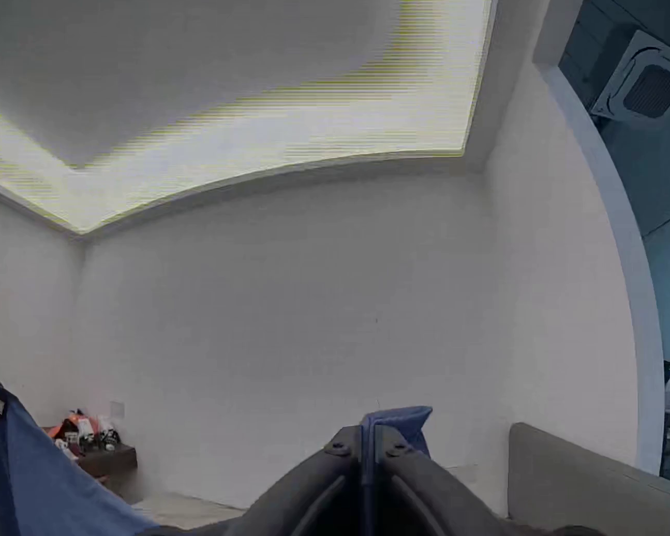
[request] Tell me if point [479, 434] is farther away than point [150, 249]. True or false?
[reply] False
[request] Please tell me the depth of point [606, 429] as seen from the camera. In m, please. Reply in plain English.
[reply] Judging by eye, point [606, 429] is 0.48 m from the camera.
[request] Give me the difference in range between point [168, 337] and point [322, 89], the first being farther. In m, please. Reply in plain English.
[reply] The range offset of point [168, 337] beyond point [322, 89] is 0.28 m.
